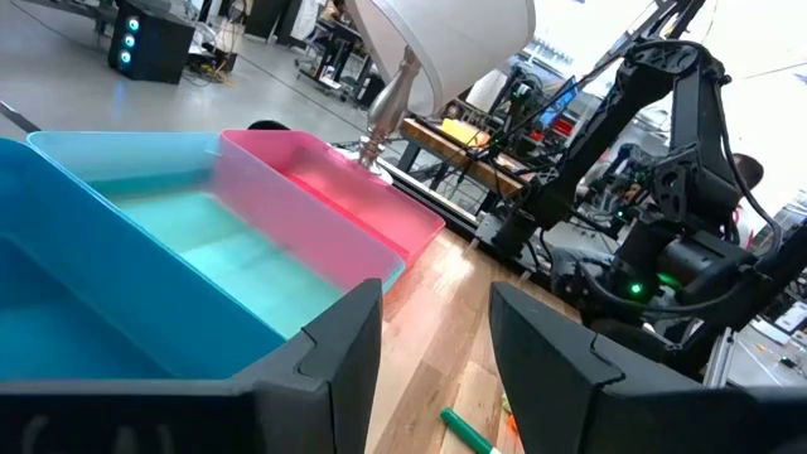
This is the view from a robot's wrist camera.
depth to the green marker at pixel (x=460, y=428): 32.4 cm.
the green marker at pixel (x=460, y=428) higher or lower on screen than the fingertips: Lower.
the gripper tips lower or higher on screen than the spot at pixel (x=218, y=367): Higher.
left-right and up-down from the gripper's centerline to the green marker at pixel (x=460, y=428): Right by 3.3 cm / down by 20.3 cm.
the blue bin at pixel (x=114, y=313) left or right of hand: Left.
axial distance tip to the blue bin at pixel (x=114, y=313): 12.9 cm.
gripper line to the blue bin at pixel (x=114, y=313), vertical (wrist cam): Down by 8.3 cm.
